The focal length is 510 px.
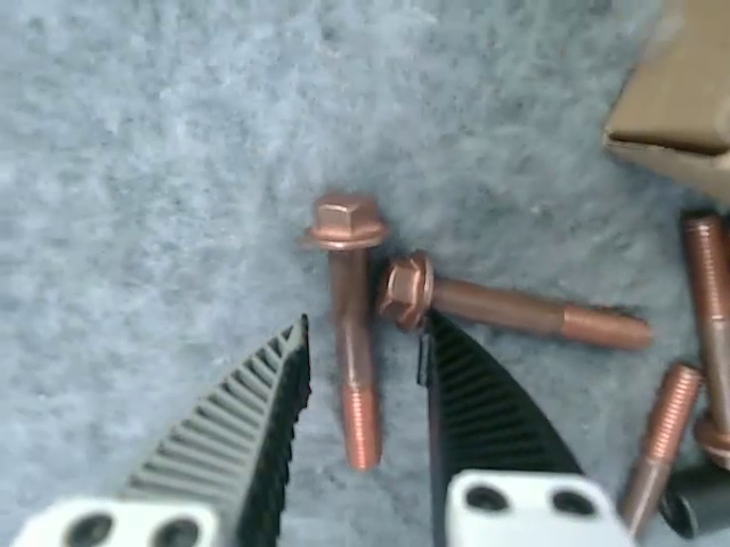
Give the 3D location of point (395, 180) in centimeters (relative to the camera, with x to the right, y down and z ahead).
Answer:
(0.7, -2.4, 12.9)

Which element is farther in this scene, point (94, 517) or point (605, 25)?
point (605, 25)

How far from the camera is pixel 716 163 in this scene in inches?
3.76

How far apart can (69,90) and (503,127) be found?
0.103m

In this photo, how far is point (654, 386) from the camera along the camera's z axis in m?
0.148

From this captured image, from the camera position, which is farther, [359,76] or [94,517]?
[359,76]

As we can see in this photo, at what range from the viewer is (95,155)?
0.123 meters

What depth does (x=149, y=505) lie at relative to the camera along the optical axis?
0.072m

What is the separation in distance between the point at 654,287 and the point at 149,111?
0.449ft

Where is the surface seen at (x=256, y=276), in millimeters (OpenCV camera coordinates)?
(-28, 0, 133)

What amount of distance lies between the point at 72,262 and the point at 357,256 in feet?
0.237

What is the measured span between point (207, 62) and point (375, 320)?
75 millimetres

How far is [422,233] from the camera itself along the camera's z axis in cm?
13.3

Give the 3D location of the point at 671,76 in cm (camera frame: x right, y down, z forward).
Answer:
(6.6, -4.3, 11.2)

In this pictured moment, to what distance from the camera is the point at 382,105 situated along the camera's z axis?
0.406 feet

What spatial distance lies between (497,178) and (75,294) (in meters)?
0.112

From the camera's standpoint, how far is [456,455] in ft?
0.281

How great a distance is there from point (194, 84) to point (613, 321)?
0.120 meters

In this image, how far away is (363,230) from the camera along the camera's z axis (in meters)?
0.118

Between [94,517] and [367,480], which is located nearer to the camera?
[94,517]

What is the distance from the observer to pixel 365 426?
13.6 cm
